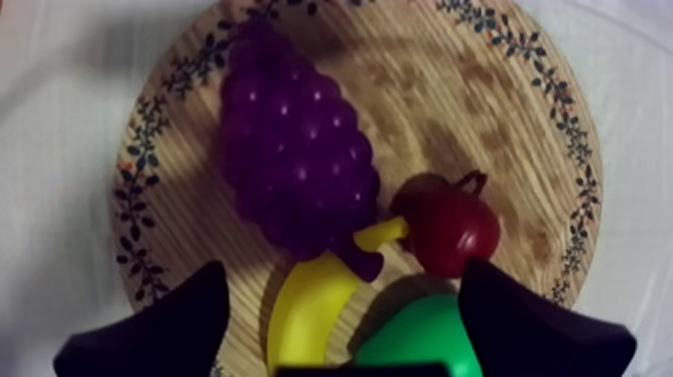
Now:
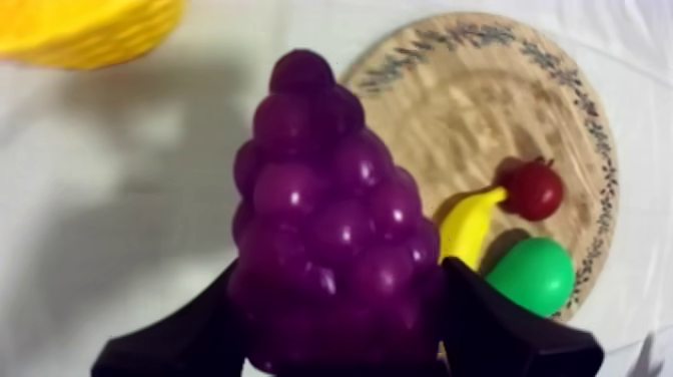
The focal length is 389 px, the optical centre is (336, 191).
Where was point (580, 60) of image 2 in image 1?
[545, 18]
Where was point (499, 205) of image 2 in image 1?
[395, 241]
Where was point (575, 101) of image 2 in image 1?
[534, 81]
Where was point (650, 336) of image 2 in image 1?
out of view
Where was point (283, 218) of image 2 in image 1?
moved
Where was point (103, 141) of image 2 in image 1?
out of view
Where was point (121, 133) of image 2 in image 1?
out of view
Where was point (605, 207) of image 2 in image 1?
[576, 236]
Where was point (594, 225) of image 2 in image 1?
[557, 263]
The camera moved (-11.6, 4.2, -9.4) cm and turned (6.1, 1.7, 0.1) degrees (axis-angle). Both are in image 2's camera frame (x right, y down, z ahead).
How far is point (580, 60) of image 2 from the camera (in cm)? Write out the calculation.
Same point in image 1: (545, 18)
Lens distortion: too large to triangulate
Depth by eye ~ 33.2 cm
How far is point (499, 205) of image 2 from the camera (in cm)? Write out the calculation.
Same point in image 1: (395, 241)
Lens distortion: too large to triangulate
Depth by eye ~ 32.3 cm
